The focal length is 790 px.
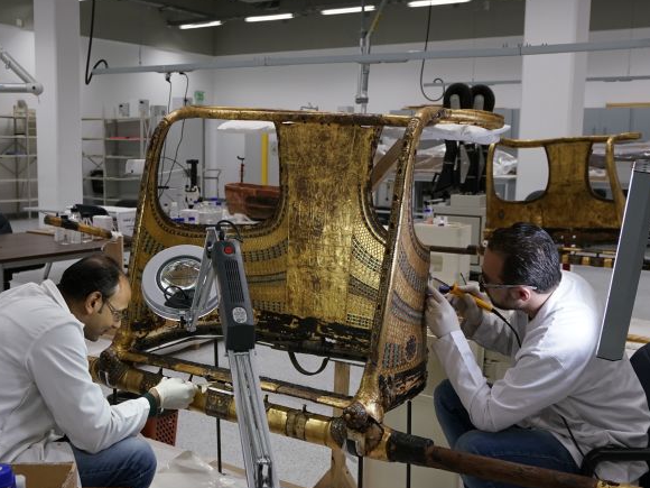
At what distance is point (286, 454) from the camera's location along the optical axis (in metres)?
3.66

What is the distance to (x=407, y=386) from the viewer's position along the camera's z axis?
6.74ft

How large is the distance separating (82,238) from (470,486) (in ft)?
13.7

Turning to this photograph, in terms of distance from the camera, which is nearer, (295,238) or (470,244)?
(295,238)

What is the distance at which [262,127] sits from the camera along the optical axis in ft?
30.2

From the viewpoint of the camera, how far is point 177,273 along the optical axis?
171cm

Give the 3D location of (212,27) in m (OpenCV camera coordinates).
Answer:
(-2.36, -4.54, 17.31)

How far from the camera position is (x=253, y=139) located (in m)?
12.8

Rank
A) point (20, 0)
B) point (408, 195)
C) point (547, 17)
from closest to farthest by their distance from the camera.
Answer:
point (408, 195)
point (547, 17)
point (20, 0)

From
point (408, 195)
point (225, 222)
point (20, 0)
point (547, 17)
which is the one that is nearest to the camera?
point (225, 222)

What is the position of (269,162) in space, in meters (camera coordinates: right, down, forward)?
(-0.86, -1.27, 12.68)

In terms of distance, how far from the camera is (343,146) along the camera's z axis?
218cm

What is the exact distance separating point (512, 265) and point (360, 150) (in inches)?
20.9

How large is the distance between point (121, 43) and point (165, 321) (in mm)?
13667

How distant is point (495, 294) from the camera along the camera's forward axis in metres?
2.26

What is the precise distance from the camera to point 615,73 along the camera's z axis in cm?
1209

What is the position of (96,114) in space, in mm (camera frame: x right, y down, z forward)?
(-4145, -2324, 14892)

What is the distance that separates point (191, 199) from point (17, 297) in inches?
199

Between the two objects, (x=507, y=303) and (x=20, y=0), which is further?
(x=20, y=0)

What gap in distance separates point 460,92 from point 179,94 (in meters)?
12.2

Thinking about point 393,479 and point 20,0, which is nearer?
point 393,479

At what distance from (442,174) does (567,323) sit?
310cm

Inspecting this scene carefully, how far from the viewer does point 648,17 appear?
11.9m
